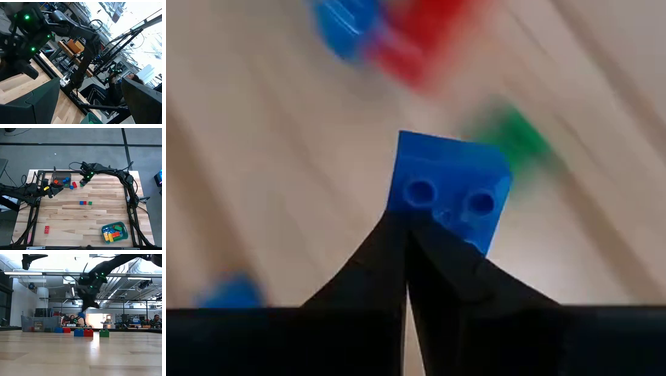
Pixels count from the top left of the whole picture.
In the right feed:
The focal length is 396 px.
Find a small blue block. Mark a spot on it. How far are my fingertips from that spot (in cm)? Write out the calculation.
Where the fingertips would meet: at (409, 225), depth: about 10.9 cm
Small blue block: at (450, 191), depth: about 10.4 cm
Ahead = object depth - fingertip depth = 10.4 - 10.9 = -0.5 cm
Right of the fingertips: about 1.0 cm
Down from the fingertips: about -1.0 cm
Straight-line distance = sqrt(ahead^2 + right^2 + down^2) = sqrt((-0.5)^2 + 1.0^2 + (-1.0)^2) = 1.5 cm
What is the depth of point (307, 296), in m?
0.239
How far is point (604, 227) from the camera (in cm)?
18.1
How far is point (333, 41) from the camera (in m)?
0.209
